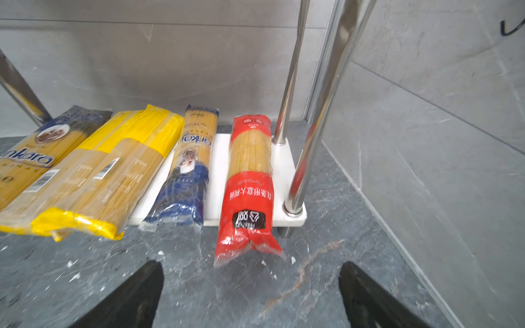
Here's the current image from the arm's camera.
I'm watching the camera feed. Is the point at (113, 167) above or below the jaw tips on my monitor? above
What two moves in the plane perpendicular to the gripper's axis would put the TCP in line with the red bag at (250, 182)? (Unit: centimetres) right 0.1cm / down 4.8cm
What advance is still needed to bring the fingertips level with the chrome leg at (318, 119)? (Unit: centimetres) ~11.2cm
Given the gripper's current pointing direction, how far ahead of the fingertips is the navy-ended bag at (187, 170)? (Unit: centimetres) ~18.0cm
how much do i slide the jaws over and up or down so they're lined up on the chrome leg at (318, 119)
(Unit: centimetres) right 6.6cm / up 4.5cm
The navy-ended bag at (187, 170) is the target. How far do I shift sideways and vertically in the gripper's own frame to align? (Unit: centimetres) left 9.3cm / down 4.4cm
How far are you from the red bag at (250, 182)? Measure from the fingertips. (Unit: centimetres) ~16.2cm
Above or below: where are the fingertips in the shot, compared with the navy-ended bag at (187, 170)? below
